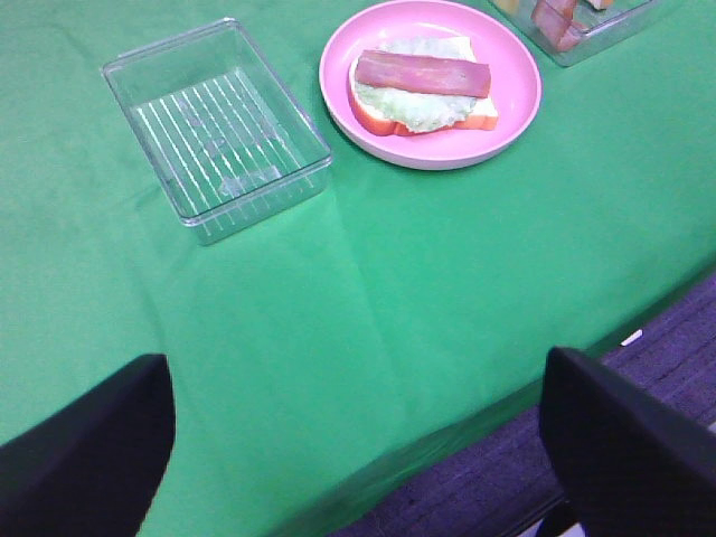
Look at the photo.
Checking: how far is the point at 567,254 from my camera right now?
[A] 30 cm
[B] 120 cm
[C] 75 cm
[D] 47 cm
[D] 47 cm
What's the 3D distance the point at 303,441 to the point at 286,166?
[A] 17 cm
[B] 35 cm
[C] 24 cm
[C] 24 cm
Give me the depth of the point at 564,201.
[A] 50 cm
[B] 88 cm
[A] 50 cm
The point at 278,79: less than 21 cm from camera?
[A] Yes
[B] No
[B] No
Which is nearer to the camera, would you say: the point at 286,166 or the point at 313,326?
[A] the point at 313,326
[B] the point at 286,166
[A] the point at 313,326
How far is it from the point at 567,254 over to the point at 313,326?
[A] 190 cm
[B] 22 cm
[C] 93 cm
[D] 46 cm
[B] 22 cm
